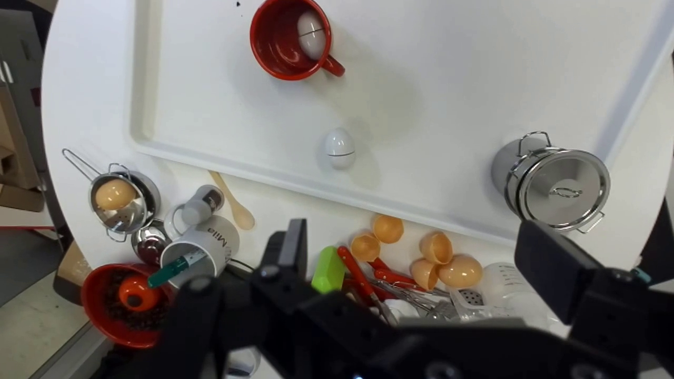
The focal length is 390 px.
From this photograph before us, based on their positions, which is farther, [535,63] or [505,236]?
[505,236]

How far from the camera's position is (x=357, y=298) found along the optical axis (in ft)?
1.843

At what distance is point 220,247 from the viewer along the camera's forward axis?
1.791 ft

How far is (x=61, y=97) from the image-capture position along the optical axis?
576mm

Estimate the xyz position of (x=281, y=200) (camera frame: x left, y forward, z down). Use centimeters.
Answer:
(8.6, 58.2, 1.4)

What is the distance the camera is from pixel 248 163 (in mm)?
568

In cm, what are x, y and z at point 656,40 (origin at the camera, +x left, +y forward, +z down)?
(-36.5, 44.5, -17.3)

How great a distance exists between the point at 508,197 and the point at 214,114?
1.326 feet

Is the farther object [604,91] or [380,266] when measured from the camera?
[380,266]

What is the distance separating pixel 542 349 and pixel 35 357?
2.328 metres

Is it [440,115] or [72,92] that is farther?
[72,92]

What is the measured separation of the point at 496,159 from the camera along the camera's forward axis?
1.665ft

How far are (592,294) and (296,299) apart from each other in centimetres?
7.8

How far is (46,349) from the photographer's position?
1750 mm

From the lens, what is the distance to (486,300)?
21.28 inches

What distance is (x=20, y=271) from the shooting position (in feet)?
2.822

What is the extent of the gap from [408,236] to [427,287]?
0.252 ft

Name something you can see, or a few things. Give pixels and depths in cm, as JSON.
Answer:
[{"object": "handle", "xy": [333, 66], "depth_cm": 44.8}, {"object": "green bottle", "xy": [327, 270], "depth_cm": 52.3}, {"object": "white egg", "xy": [340, 148], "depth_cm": 50.1}, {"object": "desk", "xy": [89, 84], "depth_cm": 56.2}, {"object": "steel pot", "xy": [553, 181], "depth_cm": 42.6}, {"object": "tray", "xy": [447, 105], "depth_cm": 50.1}]
